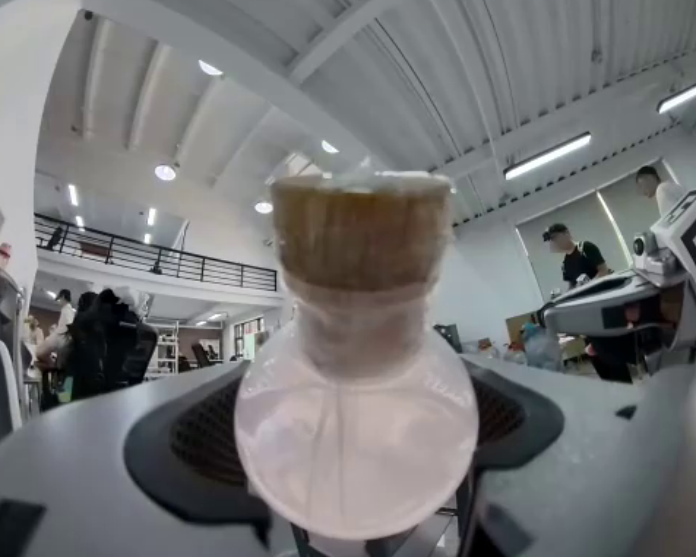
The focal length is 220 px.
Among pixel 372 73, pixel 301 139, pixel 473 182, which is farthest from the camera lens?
pixel 301 139

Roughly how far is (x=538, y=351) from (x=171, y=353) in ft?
24.947

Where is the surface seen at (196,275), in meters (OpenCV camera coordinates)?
(-4.317, -0.001, 5.600)

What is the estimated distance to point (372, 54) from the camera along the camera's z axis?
3.503 feet

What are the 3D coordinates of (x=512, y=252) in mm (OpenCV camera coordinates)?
(2993, -418, 3410)

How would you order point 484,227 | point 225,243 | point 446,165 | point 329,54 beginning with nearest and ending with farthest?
1. point 329,54
2. point 446,165
3. point 484,227
4. point 225,243

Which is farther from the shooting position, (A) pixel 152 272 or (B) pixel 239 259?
(B) pixel 239 259

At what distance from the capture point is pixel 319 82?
48.38 inches

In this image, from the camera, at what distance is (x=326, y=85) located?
4.169 ft

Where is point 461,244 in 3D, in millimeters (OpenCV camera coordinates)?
(2248, -636, 4012)

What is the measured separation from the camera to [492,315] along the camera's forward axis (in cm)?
353.3

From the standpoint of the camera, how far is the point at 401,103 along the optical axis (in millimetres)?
1487

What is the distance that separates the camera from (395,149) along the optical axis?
6.652ft

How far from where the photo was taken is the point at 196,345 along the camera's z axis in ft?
7.699

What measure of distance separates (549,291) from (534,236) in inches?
40.69

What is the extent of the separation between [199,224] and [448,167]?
21.985 ft

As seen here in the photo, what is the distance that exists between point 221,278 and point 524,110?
7369 millimetres

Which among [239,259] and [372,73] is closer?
[372,73]

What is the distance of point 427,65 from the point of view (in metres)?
1.144

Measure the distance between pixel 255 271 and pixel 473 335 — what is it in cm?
656.6

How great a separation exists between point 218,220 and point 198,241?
1.013 meters

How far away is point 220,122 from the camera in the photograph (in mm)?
4094
